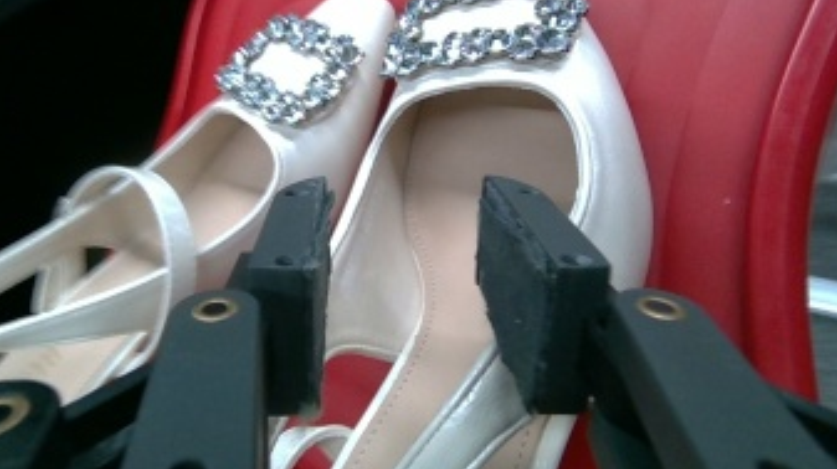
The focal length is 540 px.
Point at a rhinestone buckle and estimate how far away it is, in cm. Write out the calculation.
Pixel: (286, 107)
Edges: (251, 109), (329, 32)
Size in the image = √((329 − 251)² + (109 − 32)²) = 110 px
True size ≈ 3.9 cm
Distance = focal length × true size / size in the image = 540 × 3.9 / 110 = 19.1 cm
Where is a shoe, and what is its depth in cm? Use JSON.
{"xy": [170, 212], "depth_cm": 16.7}
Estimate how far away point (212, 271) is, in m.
0.17
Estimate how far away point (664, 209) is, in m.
0.15
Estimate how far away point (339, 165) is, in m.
0.19
